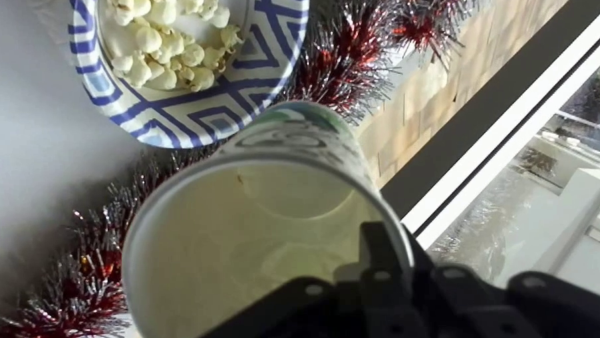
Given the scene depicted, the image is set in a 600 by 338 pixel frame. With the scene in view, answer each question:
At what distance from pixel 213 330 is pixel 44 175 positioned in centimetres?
23.9

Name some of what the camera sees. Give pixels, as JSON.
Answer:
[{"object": "cup", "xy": [230, 246]}]

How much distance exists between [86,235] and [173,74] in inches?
5.07

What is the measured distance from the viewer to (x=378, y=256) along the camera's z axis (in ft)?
0.458

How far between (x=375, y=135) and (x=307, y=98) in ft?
0.494

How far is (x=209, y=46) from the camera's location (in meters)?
0.316

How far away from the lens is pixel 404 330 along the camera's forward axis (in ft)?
0.309

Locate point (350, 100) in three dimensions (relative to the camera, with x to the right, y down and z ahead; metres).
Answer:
(0.039, -0.053, 0.378)

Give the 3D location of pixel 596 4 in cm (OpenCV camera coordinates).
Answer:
(39.3, -21.7, 66.0)

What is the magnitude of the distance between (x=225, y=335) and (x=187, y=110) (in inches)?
8.99

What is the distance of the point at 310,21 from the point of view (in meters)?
0.360

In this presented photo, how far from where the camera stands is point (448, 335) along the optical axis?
0.110 metres

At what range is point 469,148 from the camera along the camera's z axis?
1.968 feet

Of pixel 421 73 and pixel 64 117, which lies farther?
pixel 421 73

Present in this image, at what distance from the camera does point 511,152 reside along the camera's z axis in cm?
67.5

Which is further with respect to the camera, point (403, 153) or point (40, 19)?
point (403, 153)

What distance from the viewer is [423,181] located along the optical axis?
591 mm

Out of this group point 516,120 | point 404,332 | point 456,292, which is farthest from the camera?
point 516,120
